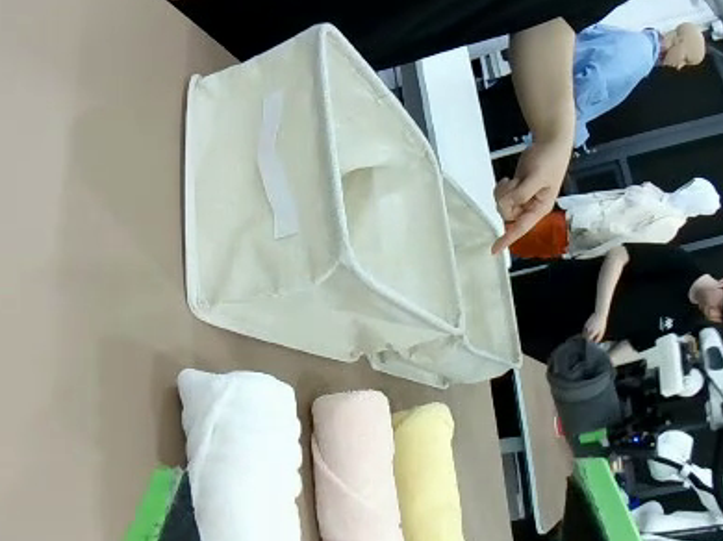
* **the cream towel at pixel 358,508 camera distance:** 545 mm
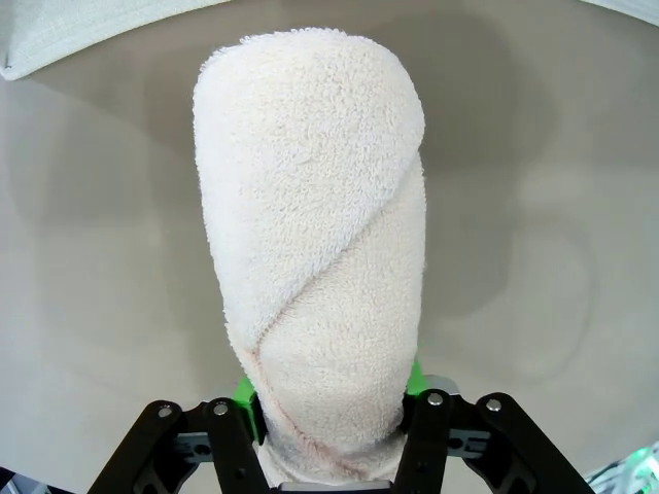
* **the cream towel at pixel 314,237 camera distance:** 93 mm
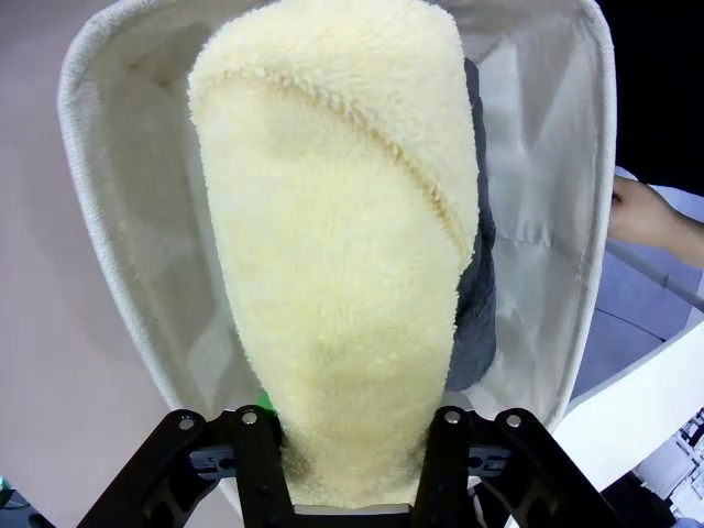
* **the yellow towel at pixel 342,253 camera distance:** 84 mm
